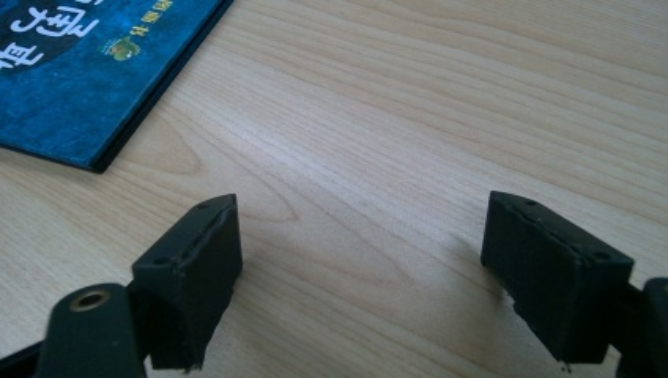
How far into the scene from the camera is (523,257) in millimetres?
73

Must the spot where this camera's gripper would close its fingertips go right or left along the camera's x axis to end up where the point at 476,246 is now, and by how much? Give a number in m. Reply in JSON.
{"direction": "right", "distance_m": 0.036}

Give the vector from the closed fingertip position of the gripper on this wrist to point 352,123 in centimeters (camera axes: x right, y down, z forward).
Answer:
(-0.2, -3.1, 1.8)

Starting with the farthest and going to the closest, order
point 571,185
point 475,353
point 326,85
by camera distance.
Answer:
point 326,85, point 571,185, point 475,353

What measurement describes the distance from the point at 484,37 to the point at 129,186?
0.525 feet

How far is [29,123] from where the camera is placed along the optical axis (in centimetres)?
12.3

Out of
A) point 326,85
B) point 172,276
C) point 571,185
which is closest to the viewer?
point 172,276

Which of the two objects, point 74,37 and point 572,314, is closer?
point 572,314

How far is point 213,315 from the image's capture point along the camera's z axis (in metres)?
0.07

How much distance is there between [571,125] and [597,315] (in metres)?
0.10

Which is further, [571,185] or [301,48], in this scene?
[301,48]

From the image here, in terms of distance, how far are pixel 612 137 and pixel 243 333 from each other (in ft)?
0.48

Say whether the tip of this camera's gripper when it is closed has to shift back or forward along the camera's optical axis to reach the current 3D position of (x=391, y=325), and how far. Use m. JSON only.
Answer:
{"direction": "back", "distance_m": 0.017}

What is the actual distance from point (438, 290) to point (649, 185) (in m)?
0.09

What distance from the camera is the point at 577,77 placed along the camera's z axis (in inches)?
5.64

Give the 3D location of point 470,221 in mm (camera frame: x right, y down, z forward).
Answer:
(44, 11, 111)

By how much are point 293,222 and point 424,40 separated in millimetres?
105

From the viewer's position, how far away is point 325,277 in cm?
10.2

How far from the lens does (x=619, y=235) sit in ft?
0.35

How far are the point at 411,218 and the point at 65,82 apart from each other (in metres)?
0.14

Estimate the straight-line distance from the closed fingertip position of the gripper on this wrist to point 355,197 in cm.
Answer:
0.5

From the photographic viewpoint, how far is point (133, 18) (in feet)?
0.50

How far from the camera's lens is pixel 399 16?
16.4 centimetres

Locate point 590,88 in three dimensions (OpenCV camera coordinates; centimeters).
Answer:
(10.6, -4.1, 14.0)

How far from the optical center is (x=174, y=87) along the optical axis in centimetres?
14.0

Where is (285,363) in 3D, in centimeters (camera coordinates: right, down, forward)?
(-1.3, 4.6, 9.0)

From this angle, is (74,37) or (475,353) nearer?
(475,353)
